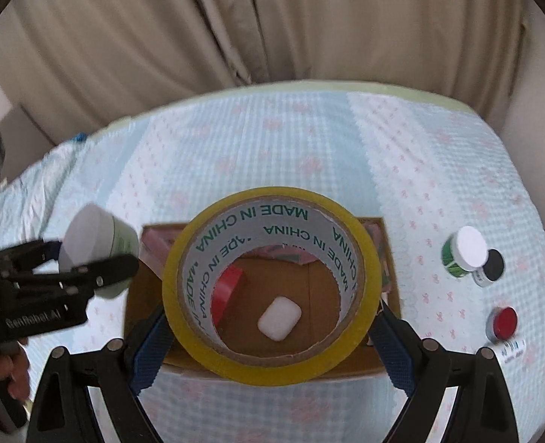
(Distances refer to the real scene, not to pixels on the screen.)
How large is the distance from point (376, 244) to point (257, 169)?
10.41 inches

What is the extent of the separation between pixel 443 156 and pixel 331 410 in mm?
515

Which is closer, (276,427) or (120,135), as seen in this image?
(276,427)

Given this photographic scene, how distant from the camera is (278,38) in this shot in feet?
1.79

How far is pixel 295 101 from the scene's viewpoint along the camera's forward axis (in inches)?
20.71

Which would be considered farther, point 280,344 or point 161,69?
point 161,69

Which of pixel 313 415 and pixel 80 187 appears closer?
pixel 313 415

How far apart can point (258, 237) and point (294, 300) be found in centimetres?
21.0

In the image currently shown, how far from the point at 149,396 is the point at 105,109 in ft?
3.27

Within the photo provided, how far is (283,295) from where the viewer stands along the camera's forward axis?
0.31 m

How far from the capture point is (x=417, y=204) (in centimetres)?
34.3

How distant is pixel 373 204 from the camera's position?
1.167 feet

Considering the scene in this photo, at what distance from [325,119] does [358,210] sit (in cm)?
24.8

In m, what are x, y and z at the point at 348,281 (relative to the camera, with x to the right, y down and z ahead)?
(0.035, 0.027, 0.099)

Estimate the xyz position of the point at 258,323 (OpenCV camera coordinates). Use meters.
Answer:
(-0.018, 0.134, 0.283)

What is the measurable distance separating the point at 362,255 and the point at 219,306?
233mm

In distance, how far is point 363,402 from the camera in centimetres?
21.2

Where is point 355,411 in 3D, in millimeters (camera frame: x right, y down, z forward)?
(109, 243, 207)

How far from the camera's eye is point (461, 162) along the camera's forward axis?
0.37 meters

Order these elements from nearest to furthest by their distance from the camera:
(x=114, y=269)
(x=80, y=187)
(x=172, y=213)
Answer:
(x=114, y=269) → (x=172, y=213) → (x=80, y=187)

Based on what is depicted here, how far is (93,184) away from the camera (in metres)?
0.52

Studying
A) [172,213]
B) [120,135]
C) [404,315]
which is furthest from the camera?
[120,135]

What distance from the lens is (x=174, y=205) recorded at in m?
0.42
